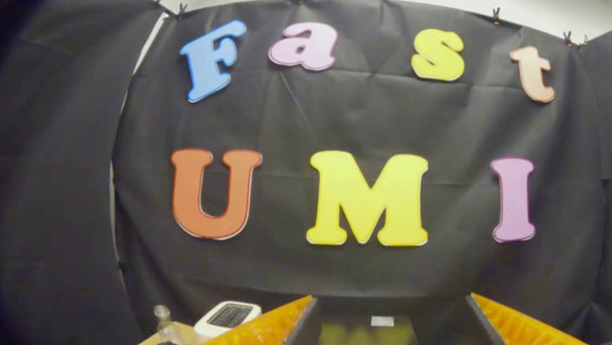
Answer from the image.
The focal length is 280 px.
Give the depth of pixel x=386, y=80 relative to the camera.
About 83.4 centimeters.
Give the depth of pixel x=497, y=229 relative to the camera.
About 66.7 centimeters.
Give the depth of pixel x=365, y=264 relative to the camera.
About 73.7 centimeters.
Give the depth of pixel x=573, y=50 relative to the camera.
About 69.1 centimeters.
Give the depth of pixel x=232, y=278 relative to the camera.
About 78.7 centimeters.
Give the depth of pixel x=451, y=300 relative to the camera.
About 66.2 centimeters.
